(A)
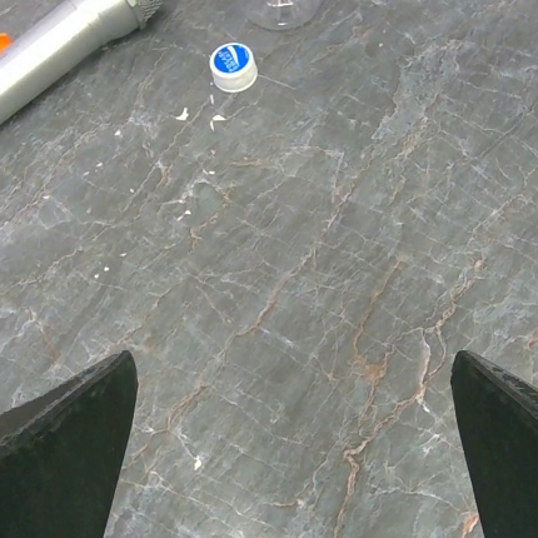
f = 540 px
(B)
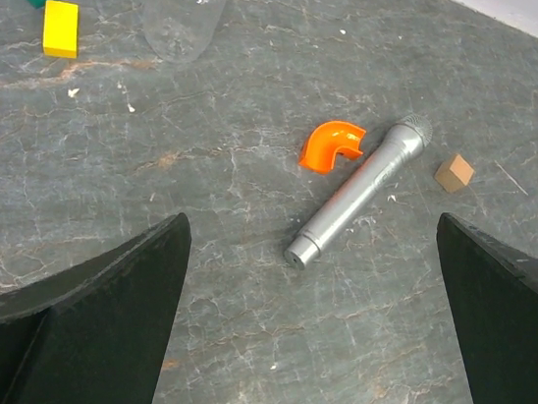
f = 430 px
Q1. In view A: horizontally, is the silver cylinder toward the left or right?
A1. Left

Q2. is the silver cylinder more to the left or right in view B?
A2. Right

